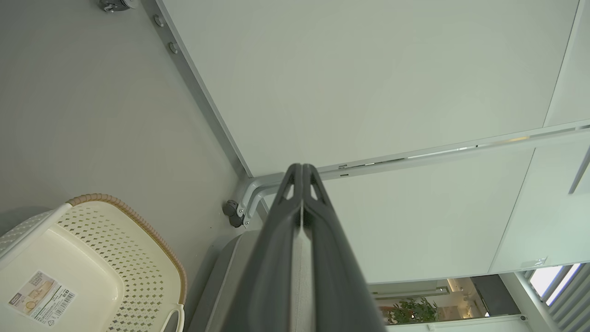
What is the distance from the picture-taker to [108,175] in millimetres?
499

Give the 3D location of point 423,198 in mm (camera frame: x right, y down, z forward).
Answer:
(579, 180, 1019)

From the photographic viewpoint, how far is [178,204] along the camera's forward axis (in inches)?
26.86

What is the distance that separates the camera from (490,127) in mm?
786

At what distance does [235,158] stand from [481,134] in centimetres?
97.7

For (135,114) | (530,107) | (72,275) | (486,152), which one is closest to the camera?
(72,275)

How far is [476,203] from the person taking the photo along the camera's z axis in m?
1.01

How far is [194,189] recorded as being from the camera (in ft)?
2.48

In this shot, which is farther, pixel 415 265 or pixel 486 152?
pixel 415 265

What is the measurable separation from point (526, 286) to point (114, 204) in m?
5.04

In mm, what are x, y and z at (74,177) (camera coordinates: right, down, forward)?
(-444, 37, 433)

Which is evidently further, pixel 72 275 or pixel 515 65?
pixel 515 65

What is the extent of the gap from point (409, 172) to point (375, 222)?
1.099 ft

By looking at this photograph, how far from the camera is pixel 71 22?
1.526 ft

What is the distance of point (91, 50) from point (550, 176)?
1.63 m

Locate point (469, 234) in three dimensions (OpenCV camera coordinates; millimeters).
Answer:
(890, 387, 1139)

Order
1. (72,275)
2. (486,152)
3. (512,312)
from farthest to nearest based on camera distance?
(512,312) → (486,152) → (72,275)

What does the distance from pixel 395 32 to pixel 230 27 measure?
481mm

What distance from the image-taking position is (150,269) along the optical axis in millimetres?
458

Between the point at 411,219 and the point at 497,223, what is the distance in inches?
16.68

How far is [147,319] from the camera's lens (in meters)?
0.42

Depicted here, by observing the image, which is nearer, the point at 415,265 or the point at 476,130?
the point at 476,130

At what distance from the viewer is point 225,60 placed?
0.73 meters
